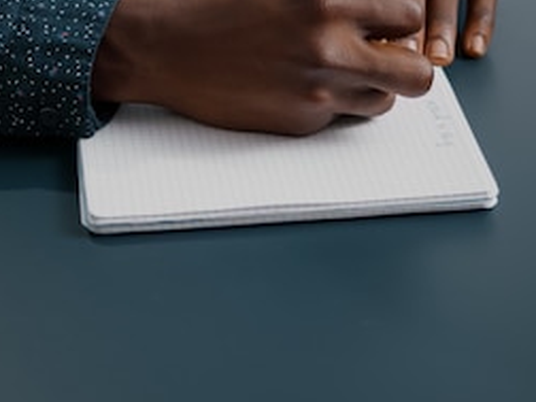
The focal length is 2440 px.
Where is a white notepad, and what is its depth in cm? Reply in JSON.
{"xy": [281, 169], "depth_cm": 123.6}
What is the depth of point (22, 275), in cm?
116.8
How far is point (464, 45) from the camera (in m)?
1.358
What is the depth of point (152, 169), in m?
1.236
